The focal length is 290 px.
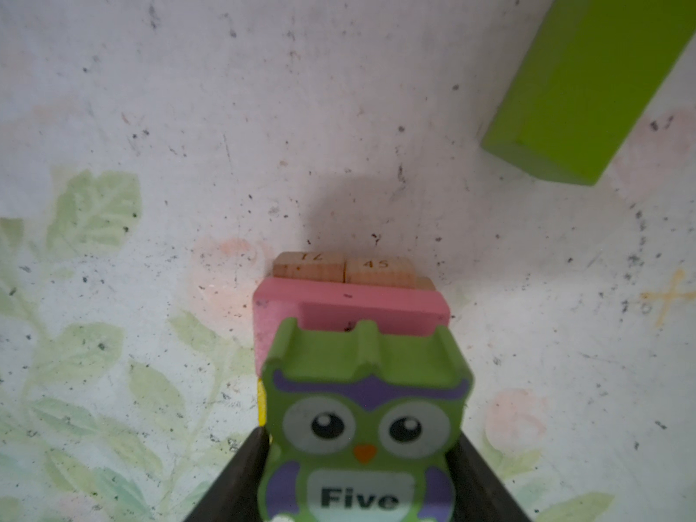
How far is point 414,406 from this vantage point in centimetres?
6.7

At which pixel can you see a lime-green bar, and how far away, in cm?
[589,86], 8.1 cm

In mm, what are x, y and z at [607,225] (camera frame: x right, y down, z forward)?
(109, -14, 120)

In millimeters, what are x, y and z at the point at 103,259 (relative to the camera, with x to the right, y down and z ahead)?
(-109, 0, 134)

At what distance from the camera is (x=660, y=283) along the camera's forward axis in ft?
0.413

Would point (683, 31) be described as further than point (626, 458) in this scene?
No

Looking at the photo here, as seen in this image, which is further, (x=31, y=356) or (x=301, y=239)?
(x=31, y=356)

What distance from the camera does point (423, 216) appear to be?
12.2 centimetres

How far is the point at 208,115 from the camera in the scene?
0.377 feet

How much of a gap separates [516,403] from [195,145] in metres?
0.188

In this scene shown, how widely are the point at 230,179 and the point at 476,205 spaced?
10.1 centimetres

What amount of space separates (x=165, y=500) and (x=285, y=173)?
205 mm

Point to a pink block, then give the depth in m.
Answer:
(350, 302), 0.087 m

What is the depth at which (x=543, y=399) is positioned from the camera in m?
0.147

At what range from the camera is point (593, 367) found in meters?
0.140

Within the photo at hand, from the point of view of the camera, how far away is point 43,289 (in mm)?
140

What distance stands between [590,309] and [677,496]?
0.146 metres

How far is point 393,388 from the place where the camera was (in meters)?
0.065

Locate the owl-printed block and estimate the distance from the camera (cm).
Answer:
[365,429], 6.9 cm

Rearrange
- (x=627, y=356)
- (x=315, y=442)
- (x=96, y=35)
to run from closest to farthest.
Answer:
1. (x=315, y=442)
2. (x=96, y=35)
3. (x=627, y=356)
